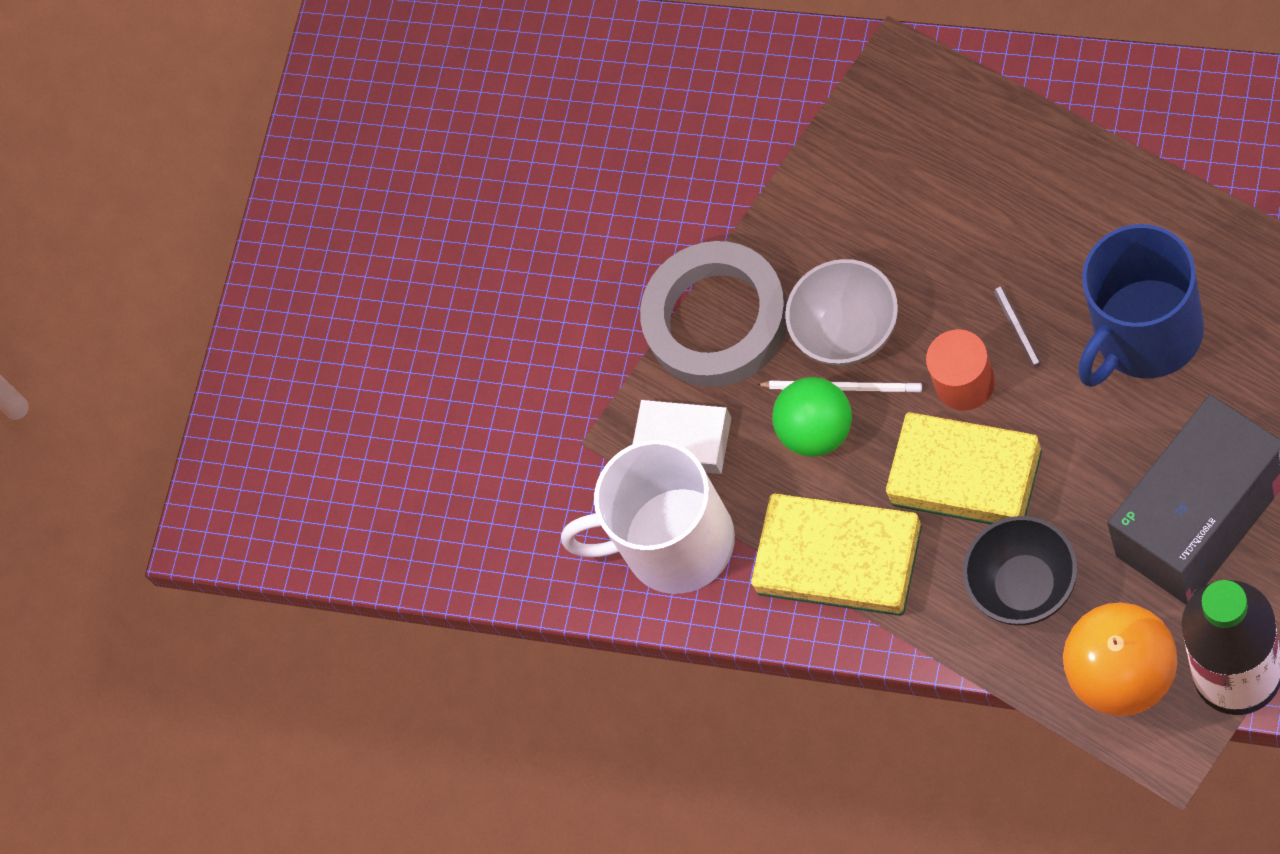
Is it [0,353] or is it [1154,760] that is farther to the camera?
[0,353]

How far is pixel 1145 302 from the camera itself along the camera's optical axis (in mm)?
2522

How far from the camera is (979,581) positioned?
2.459m

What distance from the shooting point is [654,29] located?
2710 millimetres

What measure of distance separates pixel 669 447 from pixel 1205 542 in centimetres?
39.8

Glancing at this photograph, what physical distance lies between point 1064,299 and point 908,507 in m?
0.204

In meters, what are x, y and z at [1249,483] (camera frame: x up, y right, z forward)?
(-0.040, 0.436, 2.376)

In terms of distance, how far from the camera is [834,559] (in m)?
2.478

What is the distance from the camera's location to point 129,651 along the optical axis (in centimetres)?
356.9

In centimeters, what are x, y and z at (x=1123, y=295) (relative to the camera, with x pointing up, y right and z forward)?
(10.0, 36.8, 252.8)

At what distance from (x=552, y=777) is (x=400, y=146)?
0.913 meters

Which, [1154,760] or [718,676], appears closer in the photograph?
[1154,760]

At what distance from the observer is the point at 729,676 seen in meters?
3.409

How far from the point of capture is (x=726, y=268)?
2.598 metres

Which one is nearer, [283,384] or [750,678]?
[283,384]

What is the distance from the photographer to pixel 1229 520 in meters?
2.383

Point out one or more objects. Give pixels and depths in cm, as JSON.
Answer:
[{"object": "ball", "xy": [812, 416], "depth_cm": 248.9}, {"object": "mug", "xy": [1140, 304], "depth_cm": 252.2}]

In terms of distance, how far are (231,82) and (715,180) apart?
1.290m
